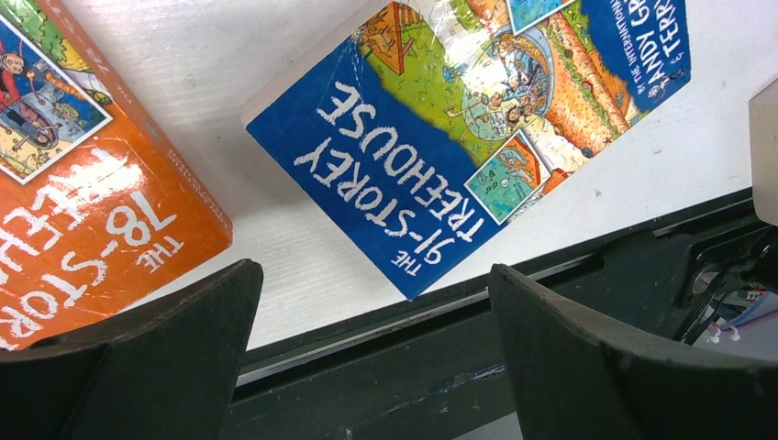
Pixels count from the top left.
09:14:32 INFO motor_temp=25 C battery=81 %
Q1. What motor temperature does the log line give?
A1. 25 C

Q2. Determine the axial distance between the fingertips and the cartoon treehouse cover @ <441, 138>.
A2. roughly 6.2 centimeters

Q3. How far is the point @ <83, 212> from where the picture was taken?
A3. roughly 14.5 centimeters

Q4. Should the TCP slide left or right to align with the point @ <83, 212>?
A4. left

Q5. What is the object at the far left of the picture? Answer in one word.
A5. Book

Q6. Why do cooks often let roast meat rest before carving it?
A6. Resting helps the meat hold on to its juices when it is cut.

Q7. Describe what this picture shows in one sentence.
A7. Two illustrated Treehouse books, one orange and one blue, lie on a pale surface with dark gripper fingers reaching in from the bottom.

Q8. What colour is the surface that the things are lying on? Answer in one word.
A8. White

